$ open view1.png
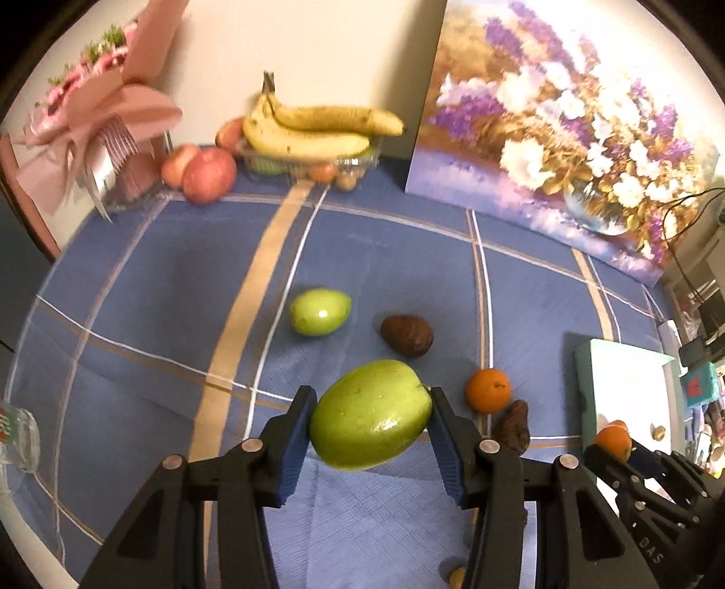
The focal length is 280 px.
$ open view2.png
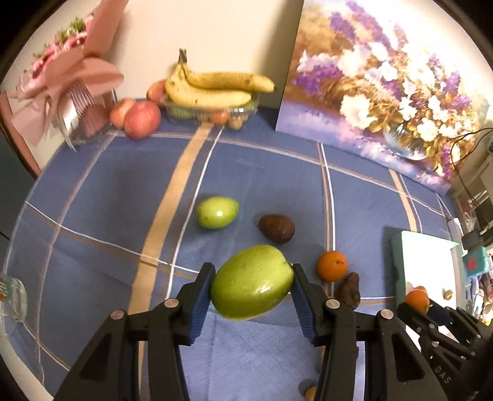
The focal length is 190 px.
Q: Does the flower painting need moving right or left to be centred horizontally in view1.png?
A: Left
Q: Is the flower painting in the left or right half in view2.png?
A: Right
